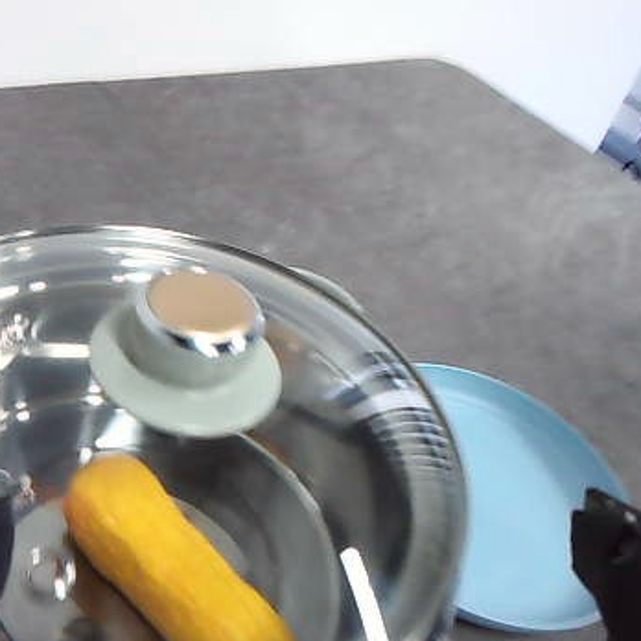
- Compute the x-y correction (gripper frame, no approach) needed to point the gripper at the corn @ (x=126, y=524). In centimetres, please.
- 7.3 cm left, 11.9 cm down
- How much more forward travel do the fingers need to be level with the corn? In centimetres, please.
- about 19.7 cm
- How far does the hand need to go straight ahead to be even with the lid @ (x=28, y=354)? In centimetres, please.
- about 23.0 cm
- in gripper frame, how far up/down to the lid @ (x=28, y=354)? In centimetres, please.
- 5.6 cm down
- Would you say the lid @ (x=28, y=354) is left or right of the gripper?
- left
